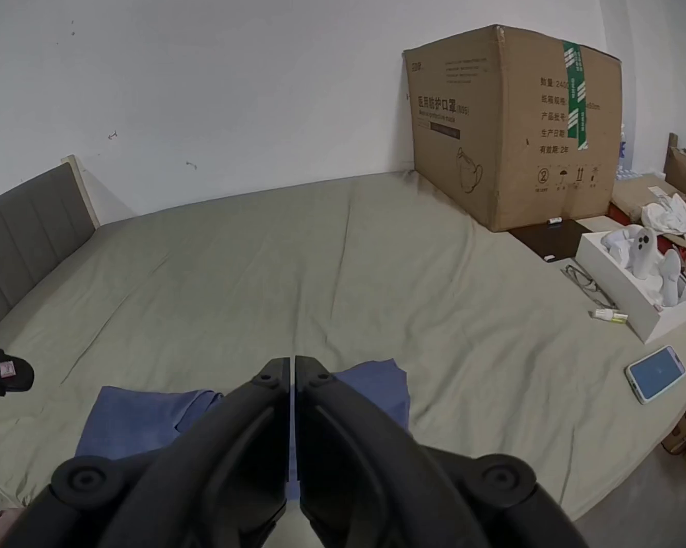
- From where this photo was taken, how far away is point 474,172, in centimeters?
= 72.6
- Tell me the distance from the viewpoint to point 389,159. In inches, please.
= 45.2
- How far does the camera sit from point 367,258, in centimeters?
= 63.7
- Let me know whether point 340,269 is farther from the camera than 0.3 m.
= Yes.
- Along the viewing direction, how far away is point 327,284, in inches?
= 22.5
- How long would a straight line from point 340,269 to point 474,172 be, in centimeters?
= 46.6
